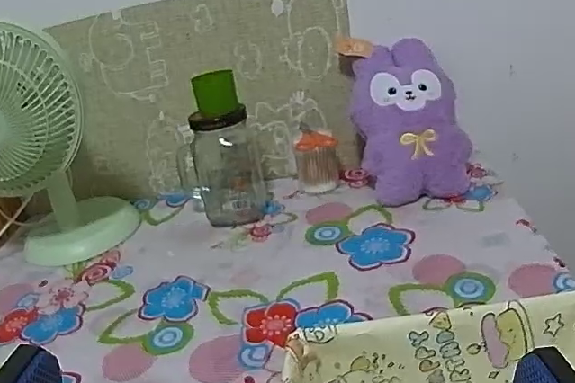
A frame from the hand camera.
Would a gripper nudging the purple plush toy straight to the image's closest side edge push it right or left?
Right.
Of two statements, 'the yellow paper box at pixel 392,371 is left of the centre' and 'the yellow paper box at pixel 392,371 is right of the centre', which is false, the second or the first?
The first.
